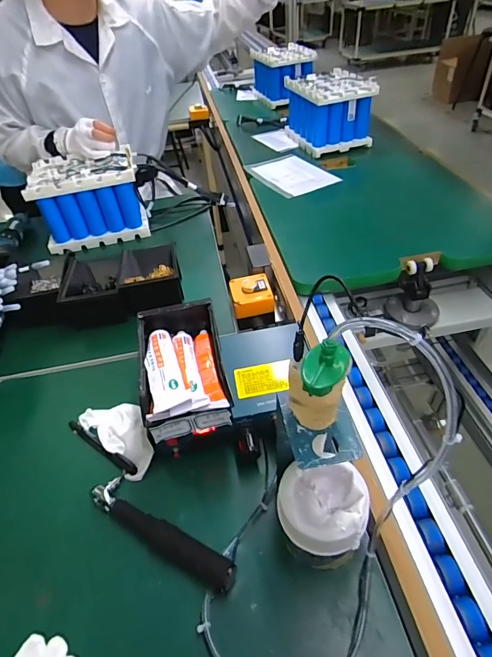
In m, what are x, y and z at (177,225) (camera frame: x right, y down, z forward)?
(-0.174, -0.263, 1.011)

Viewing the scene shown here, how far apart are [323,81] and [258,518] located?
42.93 inches

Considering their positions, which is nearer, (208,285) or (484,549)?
(484,549)

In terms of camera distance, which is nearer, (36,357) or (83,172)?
(36,357)

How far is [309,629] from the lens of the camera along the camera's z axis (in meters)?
0.38

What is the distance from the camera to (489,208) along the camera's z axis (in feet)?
2.81

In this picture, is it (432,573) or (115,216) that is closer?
(432,573)

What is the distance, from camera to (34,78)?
89.0 cm

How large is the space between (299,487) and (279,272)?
1.418 feet

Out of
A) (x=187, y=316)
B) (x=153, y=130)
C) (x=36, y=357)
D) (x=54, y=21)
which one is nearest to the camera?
(x=187, y=316)

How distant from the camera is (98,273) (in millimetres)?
982

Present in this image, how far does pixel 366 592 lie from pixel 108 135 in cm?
95.7

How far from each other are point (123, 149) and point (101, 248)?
243 millimetres

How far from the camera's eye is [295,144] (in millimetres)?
1158

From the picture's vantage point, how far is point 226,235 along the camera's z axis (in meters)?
1.87

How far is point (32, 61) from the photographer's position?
34.37 inches

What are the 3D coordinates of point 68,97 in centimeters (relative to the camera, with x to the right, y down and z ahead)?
(-41.3, -53.6, 92.5)

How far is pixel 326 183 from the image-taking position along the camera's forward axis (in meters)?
0.94

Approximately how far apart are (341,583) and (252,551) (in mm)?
97

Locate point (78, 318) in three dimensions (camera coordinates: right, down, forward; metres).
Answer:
(-0.306, -0.019, 0.727)

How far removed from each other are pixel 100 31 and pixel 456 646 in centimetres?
121.9

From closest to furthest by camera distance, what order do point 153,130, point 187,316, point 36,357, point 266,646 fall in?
point 266,646 → point 187,316 → point 36,357 → point 153,130

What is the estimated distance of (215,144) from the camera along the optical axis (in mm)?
1517
